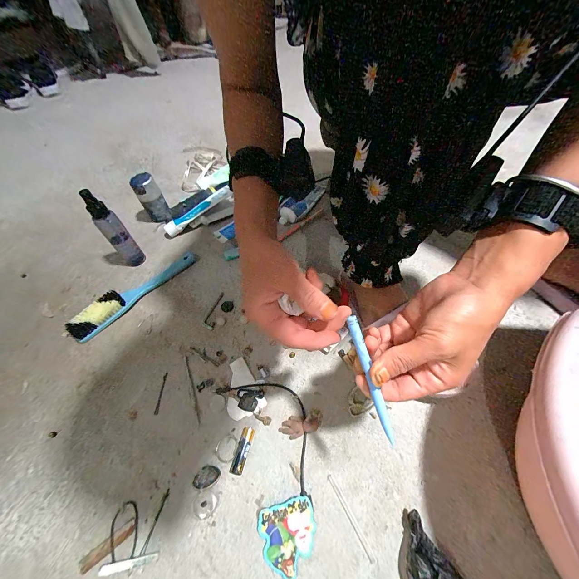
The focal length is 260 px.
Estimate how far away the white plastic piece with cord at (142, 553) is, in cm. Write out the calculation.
Edges: (169, 488), (98, 576)
Physical span across the line of sight: about 12.3 cm
Span in the image = sqrt((169 - 98)^2 + (576 - 488)^2) = 113 px
Depth = focal length * physical span / span in the image = 260 * 12.3 / 113 = 28.3 cm
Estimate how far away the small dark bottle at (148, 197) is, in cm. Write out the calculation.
Edges: (137, 174), (165, 222)
Physical span across the line of sight: about 12.0 cm
Span in the image = sqrt((165 - 137)^2 + (222 - 174)^2) = 56 px
Depth = focal length * physical span / span in the image = 260 * 12.0 / 56 = 55.7 cm
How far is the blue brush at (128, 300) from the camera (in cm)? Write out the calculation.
Edges: (72, 337), (189, 252)
Physical span across the line of sight: about 26.0 cm
Span in the image = sqrt((189 - 72)^2 + (337 - 252)^2) = 145 px
Depth = focal length * physical span / span in the image = 260 * 26.0 / 145 = 46.6 cm
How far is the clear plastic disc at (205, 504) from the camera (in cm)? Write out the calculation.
Edges: (205, 489), (205, 519)
Physical span across the line of sight: about 3.3 cm
Span in the image = 519 - 489 = 30 px
Depth = focal length * physical span / span in the image = 260 * 3.3 / 30 = 28.6 cm
